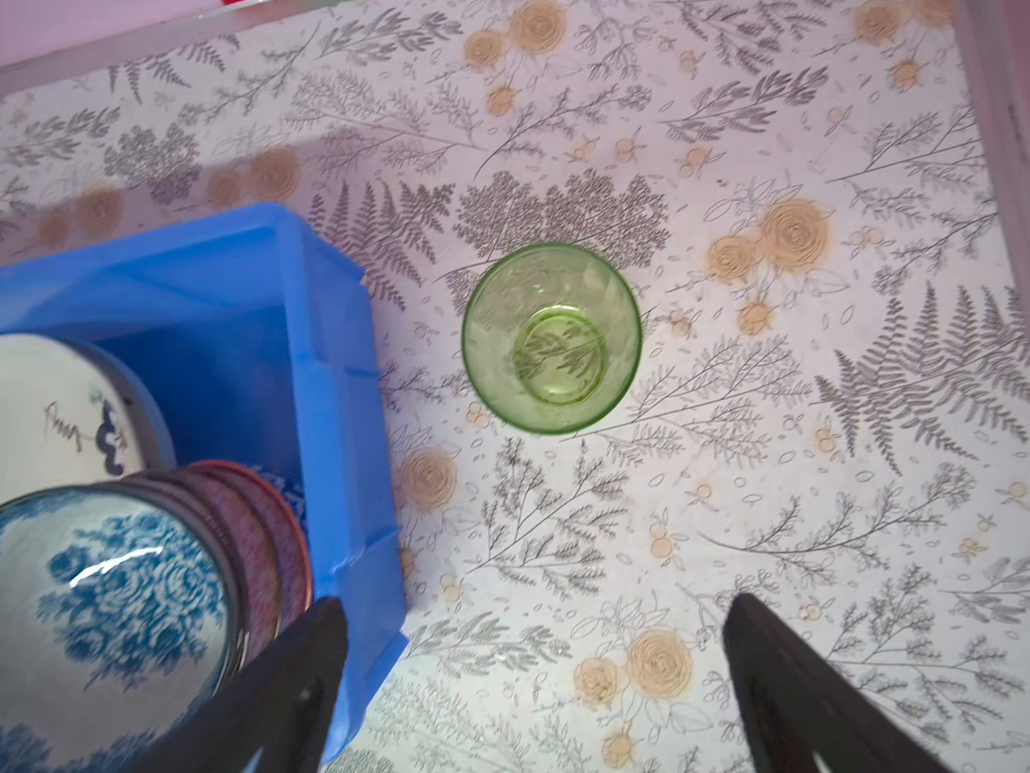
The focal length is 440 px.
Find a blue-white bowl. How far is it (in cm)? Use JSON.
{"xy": [84, 625], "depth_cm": 21.2}
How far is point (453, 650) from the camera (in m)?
0.28
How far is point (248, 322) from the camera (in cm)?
31.0
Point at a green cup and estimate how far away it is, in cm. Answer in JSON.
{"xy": [540, 378], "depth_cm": 29.1}
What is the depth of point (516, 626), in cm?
28.2
